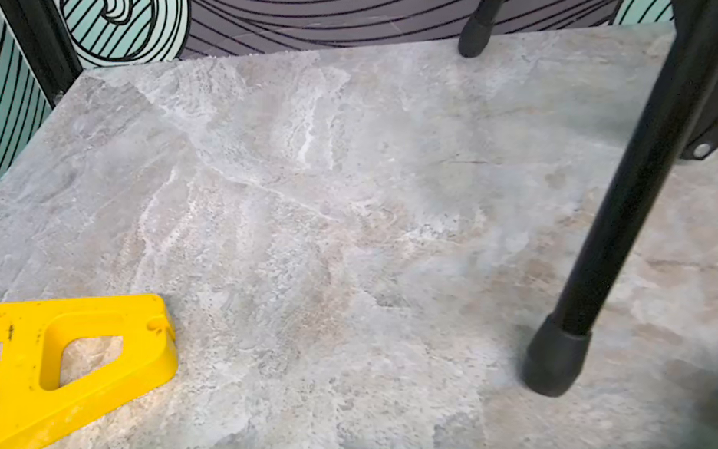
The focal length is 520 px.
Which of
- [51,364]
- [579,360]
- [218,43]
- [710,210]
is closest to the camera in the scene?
[579,360]

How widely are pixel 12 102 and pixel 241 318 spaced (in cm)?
30.0

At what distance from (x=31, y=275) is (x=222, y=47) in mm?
240

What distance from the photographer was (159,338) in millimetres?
204

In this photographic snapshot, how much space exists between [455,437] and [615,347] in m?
0.07

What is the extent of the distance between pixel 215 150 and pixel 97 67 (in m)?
0.20

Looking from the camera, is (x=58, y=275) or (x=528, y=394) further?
(x=58, y=275)

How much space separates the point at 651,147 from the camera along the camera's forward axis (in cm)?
16.0

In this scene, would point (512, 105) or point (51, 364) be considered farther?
point (512, 105)

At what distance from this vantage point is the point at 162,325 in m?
0.21

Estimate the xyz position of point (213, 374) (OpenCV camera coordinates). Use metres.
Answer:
(-0.063, 0.060, 0.208)

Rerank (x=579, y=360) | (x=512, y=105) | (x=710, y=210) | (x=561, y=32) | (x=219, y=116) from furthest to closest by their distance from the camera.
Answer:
(x=561, y=32) > (x=219, y=116) > (x=512, y=105) > (x=710, y=210) > (x=579, y=360)

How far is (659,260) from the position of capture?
23.9 centimetres

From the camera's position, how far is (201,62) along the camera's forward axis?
42.9 centimetres

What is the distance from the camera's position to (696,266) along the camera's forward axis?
0.771ft

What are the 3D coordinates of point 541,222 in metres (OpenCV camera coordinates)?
(0.085, 0.001, 0.261)

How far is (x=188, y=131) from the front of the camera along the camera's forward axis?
0.35 m

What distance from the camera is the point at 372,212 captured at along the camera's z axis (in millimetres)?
274

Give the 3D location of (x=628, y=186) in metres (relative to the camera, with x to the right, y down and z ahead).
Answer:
(0.078, -0.009, 0.164)

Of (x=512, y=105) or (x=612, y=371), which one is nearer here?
(x=612, y=371)

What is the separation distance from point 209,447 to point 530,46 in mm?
326

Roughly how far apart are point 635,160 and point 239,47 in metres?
0.34

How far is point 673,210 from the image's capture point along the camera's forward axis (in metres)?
0.26
